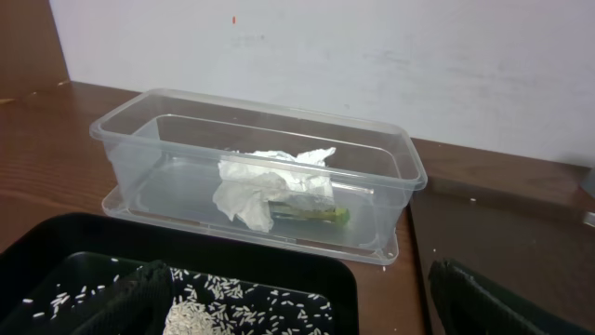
(1) Check if point (185,138) is closer to camera than point (109,43).
Solution: Yes
(2) how much further is point (237,128) than point (74,272) from the cam
Solution: 13.6 cm
(3) Estimate depth: point (183,140).
Solution: 41.3 cm
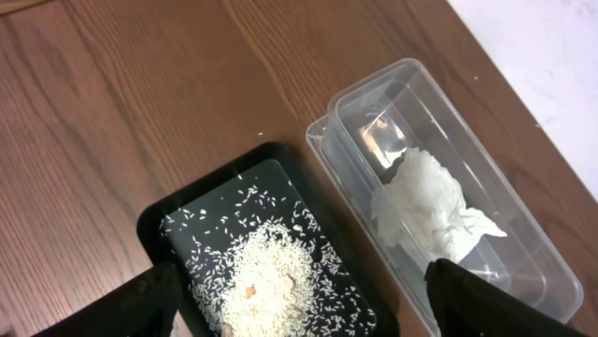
(4) Check if point (5,185) is closer to camera than point (555,226).
Solution: Yes
(5) Estimate depth: point (341,163).
Solution: 38.7 cm
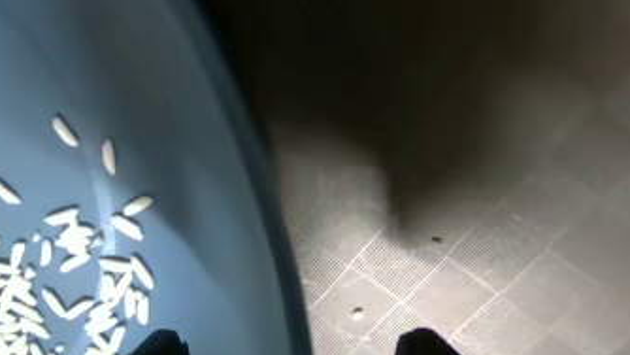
(6) Check if point (178,348) is closer to camera than point (36,185).
Solution: Yes
(7) Estimate depth: point (200,25).
Solution: 9.8 cm
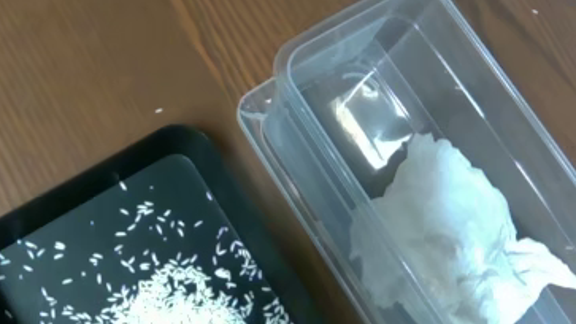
(8) Check if point (69,10) is closer to camera than point (410,286).
Solution: No
(9) Estimate depth: point (548,262).
Solution: 38.7 cm
